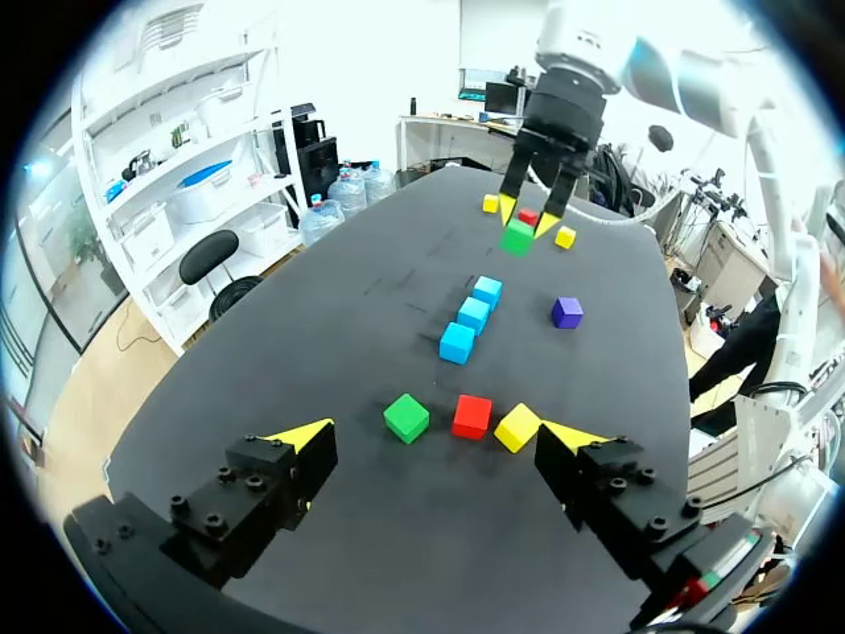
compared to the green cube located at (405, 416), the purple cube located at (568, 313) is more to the right in this shot.
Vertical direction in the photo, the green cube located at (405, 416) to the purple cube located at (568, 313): up.
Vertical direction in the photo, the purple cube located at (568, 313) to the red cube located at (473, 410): down.
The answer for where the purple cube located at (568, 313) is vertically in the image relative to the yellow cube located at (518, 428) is up.
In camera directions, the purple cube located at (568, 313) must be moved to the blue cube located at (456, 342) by 147 millimetres left, 32 millimetres down and 34 millimetres back.
